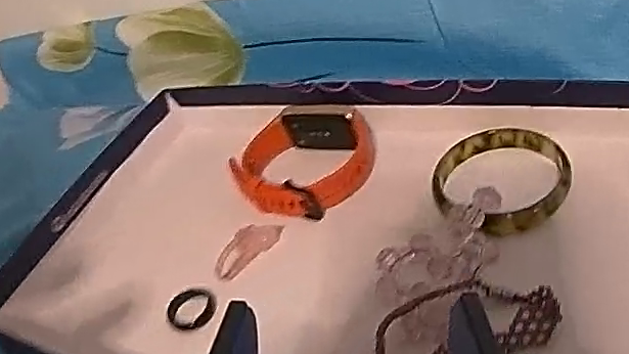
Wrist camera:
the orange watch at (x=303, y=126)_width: 6.8 centimeters
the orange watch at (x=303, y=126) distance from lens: 32.4 centimeters
